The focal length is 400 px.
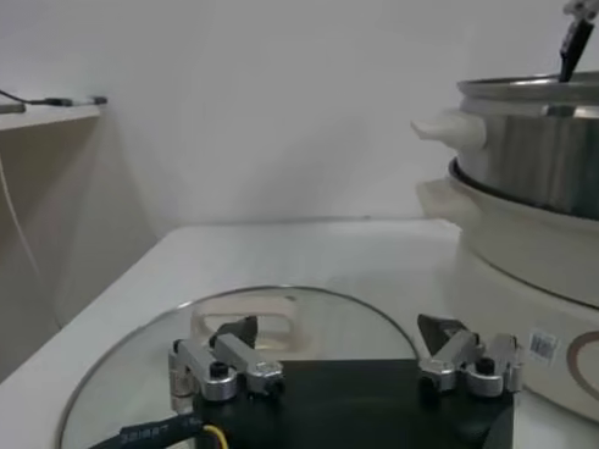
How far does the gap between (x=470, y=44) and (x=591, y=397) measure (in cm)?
48.1

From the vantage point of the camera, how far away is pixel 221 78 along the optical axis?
621 mm

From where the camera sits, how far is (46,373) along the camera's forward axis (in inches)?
14.45

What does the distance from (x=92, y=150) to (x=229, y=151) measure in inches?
9.34

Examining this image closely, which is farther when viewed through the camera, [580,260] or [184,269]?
[184,269]

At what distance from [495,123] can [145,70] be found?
549mm

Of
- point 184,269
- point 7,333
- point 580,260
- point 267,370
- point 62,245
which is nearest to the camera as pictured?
point 267,370

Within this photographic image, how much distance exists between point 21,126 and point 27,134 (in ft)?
0.74

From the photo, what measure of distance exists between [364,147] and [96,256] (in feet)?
1.74

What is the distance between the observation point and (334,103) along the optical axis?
61.1cm

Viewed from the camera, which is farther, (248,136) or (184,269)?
(248,136)

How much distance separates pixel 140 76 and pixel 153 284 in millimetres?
336

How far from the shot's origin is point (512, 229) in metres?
0.27

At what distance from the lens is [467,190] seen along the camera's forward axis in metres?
0.30

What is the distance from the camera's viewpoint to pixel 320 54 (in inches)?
23.20

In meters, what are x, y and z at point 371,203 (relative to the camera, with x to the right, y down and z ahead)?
(0.119, -0.035, 0.660)

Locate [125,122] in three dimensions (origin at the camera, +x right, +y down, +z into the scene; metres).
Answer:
(-0.283, -0.166, 0.665)

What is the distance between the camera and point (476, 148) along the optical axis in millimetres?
285

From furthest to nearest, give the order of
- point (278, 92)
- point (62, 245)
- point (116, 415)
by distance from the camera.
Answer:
point (62, 245), point (278, 92), point (116, 415)

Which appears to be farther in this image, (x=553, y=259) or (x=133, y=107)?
(x=133, y=107)

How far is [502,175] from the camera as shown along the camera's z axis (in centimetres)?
26.8

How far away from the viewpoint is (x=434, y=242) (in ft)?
1.85

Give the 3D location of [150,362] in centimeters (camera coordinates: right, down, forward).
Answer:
(-13.4, 12.4, 36.5)
